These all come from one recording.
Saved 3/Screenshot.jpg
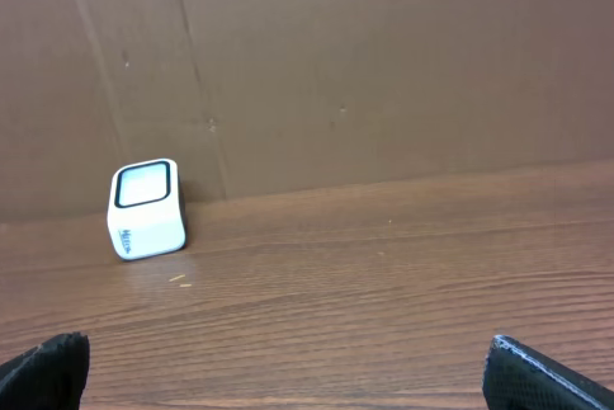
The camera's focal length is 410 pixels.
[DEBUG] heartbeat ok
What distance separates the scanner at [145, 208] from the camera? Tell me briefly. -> Roughly 510 mm from the viewpoint.
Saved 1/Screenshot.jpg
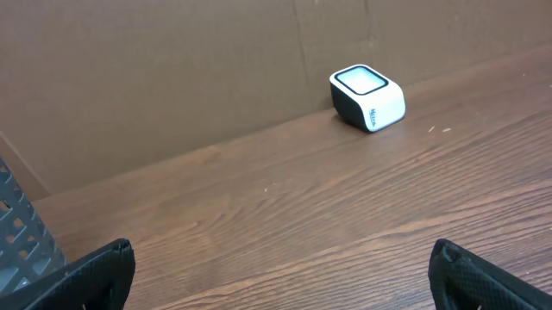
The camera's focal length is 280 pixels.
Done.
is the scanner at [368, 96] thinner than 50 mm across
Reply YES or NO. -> NO
